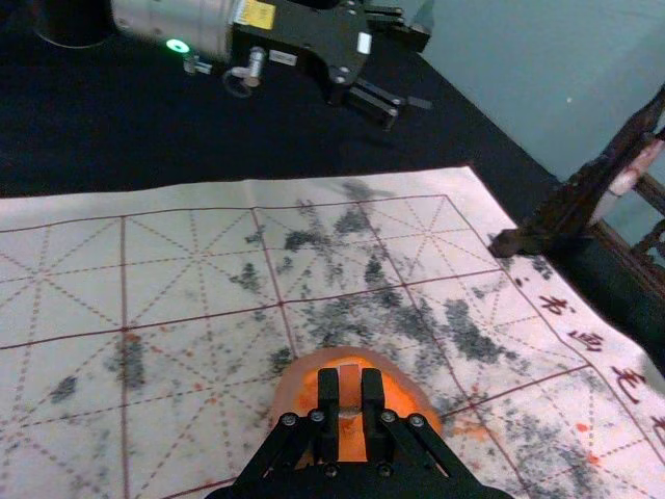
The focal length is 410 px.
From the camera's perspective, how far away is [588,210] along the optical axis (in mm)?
313

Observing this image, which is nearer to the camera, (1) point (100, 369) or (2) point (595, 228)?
(1) point (100, 369)

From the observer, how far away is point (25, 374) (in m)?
0.22

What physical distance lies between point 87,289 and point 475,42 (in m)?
0.57

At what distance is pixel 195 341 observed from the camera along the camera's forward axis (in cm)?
25.2

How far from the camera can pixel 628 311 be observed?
0.34 m

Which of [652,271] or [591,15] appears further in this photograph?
[591,15]

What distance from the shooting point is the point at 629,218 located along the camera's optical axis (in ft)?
1.24

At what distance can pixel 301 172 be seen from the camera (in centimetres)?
39.3

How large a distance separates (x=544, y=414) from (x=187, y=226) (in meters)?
0.28

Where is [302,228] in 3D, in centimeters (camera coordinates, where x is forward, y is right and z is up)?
(33.9, -2.2, 1.8)

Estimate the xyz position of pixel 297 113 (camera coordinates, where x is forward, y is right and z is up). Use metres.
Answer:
(0.466, -0.037, 0.155)

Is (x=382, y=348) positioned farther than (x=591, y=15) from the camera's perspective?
No

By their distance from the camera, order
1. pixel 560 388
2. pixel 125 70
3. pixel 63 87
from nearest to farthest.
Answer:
pixel 560 388
pixel 63 87
pixel 125 70

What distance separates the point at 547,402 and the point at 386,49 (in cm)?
59.3

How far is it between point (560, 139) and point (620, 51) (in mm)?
98

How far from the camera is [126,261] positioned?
28.3 centimetres

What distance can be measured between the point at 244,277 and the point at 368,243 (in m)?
0.11

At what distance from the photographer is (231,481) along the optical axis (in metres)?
0.20

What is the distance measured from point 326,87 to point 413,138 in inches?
8.57

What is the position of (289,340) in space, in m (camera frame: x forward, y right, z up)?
(0.264, -0.026, -0.059)

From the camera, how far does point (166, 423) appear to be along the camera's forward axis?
0.22m

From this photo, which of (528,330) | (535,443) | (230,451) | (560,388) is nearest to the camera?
(230,451)
